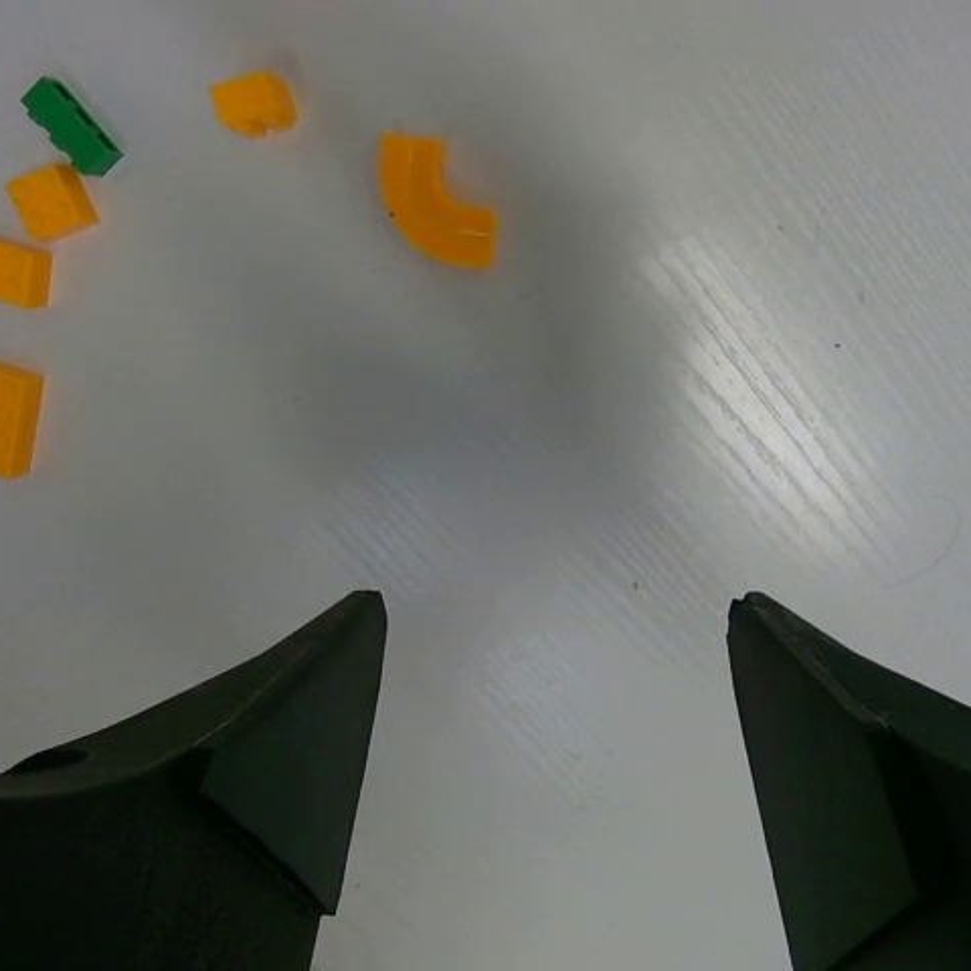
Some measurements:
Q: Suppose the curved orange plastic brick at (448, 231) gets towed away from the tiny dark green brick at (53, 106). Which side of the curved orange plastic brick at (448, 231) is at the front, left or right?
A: right
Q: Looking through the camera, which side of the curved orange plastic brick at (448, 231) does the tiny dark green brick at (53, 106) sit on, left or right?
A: left
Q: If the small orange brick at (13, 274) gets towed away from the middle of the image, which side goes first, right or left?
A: left
